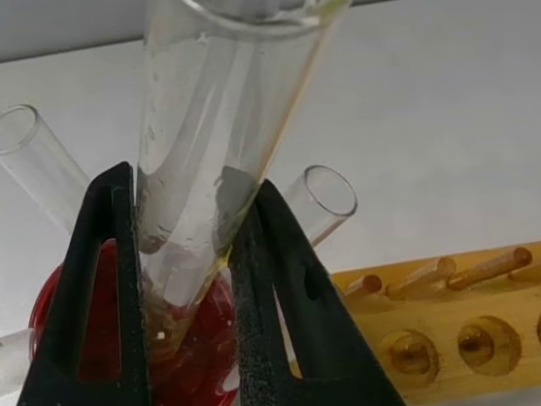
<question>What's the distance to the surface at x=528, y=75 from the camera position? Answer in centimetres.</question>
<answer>39.3</answer>
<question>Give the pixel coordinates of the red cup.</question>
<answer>x=196, y=397</answer>
